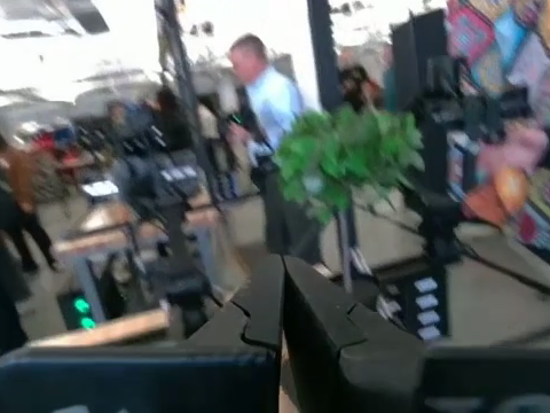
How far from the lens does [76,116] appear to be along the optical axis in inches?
146.28

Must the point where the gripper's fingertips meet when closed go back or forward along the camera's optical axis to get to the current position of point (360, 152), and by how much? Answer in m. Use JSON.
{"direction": "forward", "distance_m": 0.438}

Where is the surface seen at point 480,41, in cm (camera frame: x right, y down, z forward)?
(130.1, -104.3, 241.9)

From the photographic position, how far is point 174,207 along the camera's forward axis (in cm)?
63.7

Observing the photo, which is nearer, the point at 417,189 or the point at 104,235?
the point at 417,189

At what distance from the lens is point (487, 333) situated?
2024 millimetres

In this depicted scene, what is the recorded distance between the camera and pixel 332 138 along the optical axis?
54.8 cm

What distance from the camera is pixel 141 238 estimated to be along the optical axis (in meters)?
1.761

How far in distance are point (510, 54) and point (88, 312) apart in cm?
289.5

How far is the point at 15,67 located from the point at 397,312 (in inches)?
165.75

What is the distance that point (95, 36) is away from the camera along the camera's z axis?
3.550 metres

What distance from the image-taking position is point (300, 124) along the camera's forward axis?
0.570 metres

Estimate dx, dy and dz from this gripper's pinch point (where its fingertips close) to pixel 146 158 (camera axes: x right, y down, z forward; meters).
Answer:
(-0.210, -0.096, 0.473)

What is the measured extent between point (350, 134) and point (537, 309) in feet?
7.254

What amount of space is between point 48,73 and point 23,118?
532 millimetres

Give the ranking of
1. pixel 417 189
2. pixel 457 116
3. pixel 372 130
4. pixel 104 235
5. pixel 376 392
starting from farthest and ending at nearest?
pixel 104 235, pixel 417 189, pixel 457 116, pixel 372 130, pixel 376 392

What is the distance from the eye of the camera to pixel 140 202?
0.612m

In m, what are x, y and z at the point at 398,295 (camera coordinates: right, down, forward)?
(0.289, 0.209, 0.888)

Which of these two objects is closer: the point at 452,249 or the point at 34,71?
the point at 452,249

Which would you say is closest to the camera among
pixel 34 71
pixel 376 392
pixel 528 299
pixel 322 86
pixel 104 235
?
pixel 376 392

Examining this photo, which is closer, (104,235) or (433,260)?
(433,260)

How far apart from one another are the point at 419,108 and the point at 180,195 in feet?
1.591

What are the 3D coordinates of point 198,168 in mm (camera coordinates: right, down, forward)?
(-127, -64, 611)

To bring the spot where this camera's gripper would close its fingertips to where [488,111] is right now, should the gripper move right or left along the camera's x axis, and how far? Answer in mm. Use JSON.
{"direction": "right", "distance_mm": 375}

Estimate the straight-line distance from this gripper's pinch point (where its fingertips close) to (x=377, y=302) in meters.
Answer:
0.633

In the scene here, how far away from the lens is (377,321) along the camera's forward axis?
6.7 centimetres

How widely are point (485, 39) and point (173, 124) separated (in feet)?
8.135
